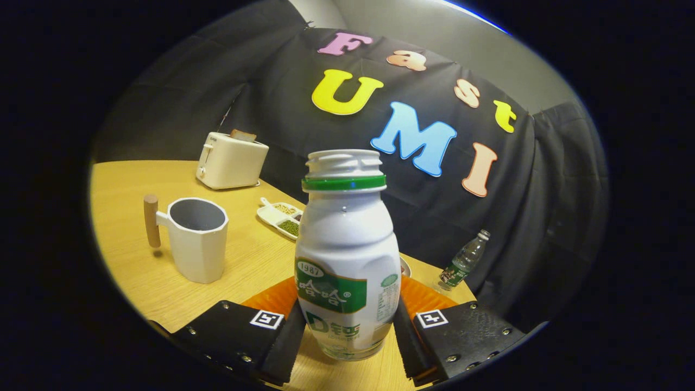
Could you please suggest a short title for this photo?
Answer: Gripper and Bottle at a Breakfast Table
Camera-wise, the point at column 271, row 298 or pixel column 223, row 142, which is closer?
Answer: point at column 271, row 298
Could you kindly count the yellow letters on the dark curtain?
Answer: Two
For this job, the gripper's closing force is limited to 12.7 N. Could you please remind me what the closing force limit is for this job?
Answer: The gripper's closing force is limited to 12.7 N.
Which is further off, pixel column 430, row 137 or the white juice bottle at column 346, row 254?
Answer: pixel column 430, row 137
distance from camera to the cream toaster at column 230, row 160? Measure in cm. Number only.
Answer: 40.6
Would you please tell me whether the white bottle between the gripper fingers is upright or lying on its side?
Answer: Upright
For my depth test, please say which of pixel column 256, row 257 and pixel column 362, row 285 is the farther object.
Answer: pixel column 256, row 257
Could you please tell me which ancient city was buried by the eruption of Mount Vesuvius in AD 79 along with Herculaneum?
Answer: Pompeii was buried by that eruption along with Herculaneum.
